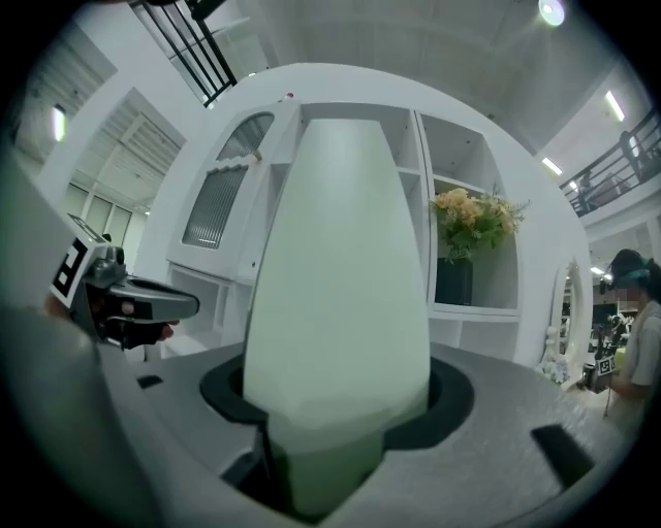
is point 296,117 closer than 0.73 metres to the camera Yes.
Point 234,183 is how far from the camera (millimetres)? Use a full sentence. In this image, the depth of point 234,183 is roughly 358 millimetres.
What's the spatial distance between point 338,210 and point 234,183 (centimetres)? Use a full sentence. From point 338,210 to point 234,183 it is 43.3 centimetres.
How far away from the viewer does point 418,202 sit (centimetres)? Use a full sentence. From where the picture was taken, point 418,202 is about 32.6 centimetres away.
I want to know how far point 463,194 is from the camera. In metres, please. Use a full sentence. Seen from the camera, point 463,194 lies at a depth of 0.240 metres.
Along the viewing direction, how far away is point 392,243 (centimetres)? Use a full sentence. Point 392,243 is at a depth of 6.6 centimetres.
